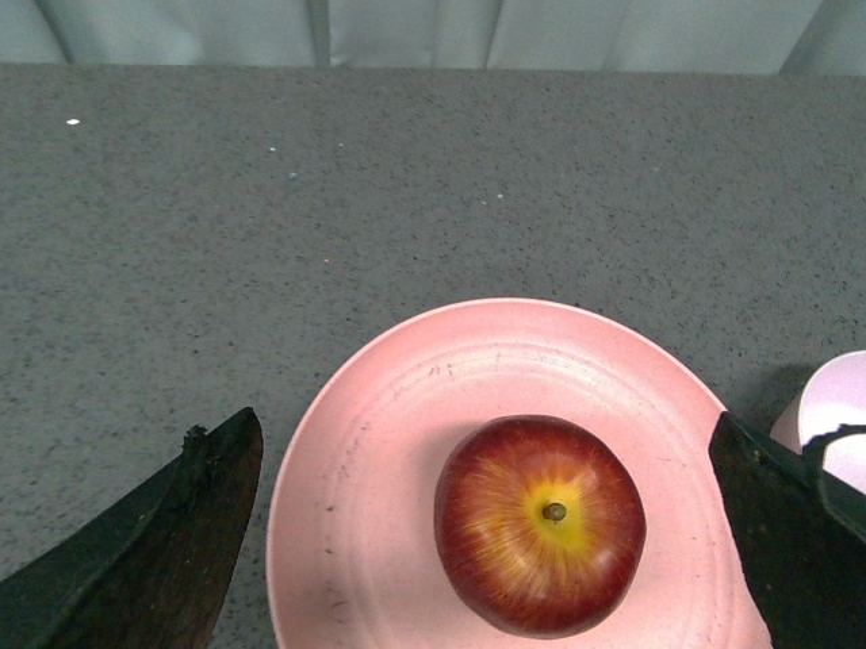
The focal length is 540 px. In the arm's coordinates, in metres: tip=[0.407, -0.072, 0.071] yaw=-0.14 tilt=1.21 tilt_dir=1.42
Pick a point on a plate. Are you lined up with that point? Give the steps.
Plate: pixel (356, 578)
Going straight down, the gripper lands at: (434, 620)
Gap right in the picture ≈ -0.034 m
Gap up in the picture ≈ 0.016 m
Picture right, in the arm's axes = (cos(yaw), sin(yaw)) = (cos(-0.14), sin(-0.14)) = (0.990, -0.140)
Picture up, in the arm's axes = (-sin(yaw), cos(yaw)) = (0.140, 0.990)
Move = gap right * picture right + gap up * picture up = -0.034 * (0.990, -0.140) + 0.016 * (0.140, 0.990) = (-0.031, 0.021) m
Goal = tip + move = (0.407, -0.072) + (-0.031, 0.021) = (0.376, -0.051) m
Length of the move = sqrt((-0.031)^2 + 0.021^2) = 0.037 m
Lined up (within 0.02 m)? 0.037 >= 0.02, so no
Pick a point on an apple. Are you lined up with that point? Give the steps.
Apple: pixel (539, 521)
Going straight down, the gripper lands at: (434, 620)
Gap right in the picture ≈ 0.032 m
Gap up in the picture ≈ 0.018 m
Picture right, in the arm's axes = (cos(yaw), sin(yaw)) = (cos(-0.14), sin(-0.14)) = (0.990, -0.140)
Picture up, in the arm's axes = (-sin(yaw), cos(yaw)) = (0.140, 0.990)
Move = gap right * picture right + gap up * picture up = 0.032 * (0.990, -0.140) + 0.018 * (0.140, 0.990) = (0.034, 0.013) m
Goal = tip + move = (0.407, -0.072) + (0.034, 0.013) = (0.441, -0.059) m
Length of the move = sqrt(0.034^2 + 0.013^2) = 0.036 m
Lined up (within 0.02 m)? 0.036 >= 0.02, so no
